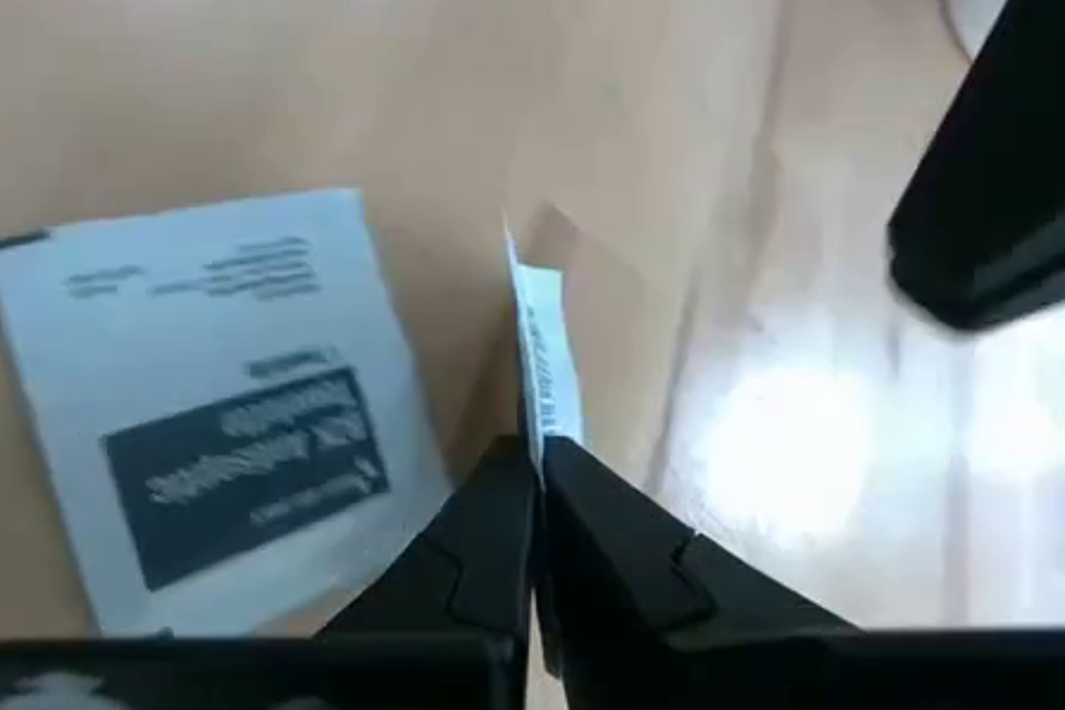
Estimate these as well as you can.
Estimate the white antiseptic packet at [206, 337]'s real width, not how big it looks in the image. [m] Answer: approximately 0.053 m
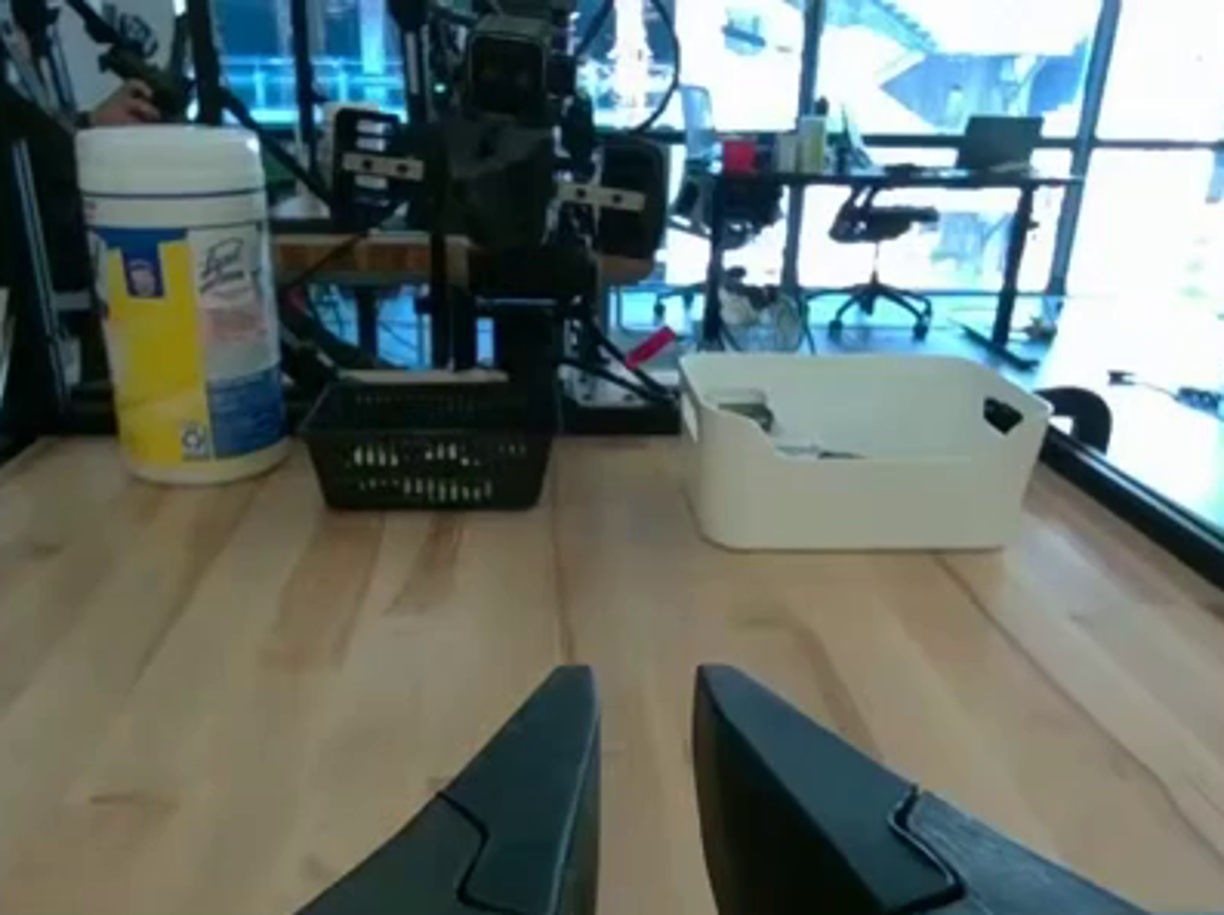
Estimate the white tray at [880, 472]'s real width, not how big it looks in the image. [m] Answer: approximately 0.184 m
